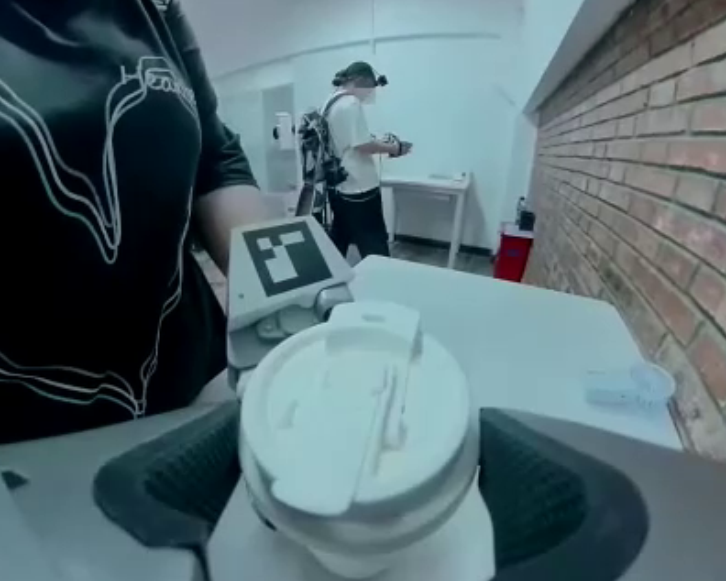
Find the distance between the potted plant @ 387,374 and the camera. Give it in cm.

No potted plant in this image.

Say the depth of the surface at 345,349. Give it in cm.

10.2 cm.

If you stretched a string from the surface at 549,191 straight to the surface at 376,317, how long would it be? Give it in cm.

165.0 cm.

Answer this for the image: the surface at 369,37 closer to the camera than the white flip-top lid @ 356,426? (Y/N)

N.

